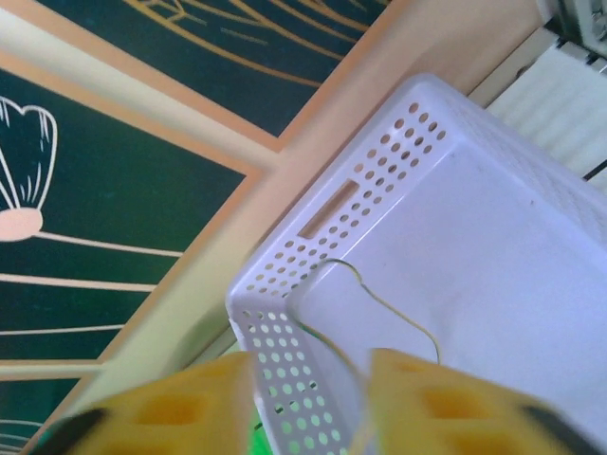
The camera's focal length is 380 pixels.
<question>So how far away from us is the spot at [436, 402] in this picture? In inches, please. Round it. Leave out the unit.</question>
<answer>3</answer>
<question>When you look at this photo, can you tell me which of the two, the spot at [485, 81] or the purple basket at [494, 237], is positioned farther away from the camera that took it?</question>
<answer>spot at [485, 81]</answer>
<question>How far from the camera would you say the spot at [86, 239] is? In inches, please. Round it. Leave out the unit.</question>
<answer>12</answer>
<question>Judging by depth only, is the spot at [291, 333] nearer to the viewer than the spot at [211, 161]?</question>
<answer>no</answer>
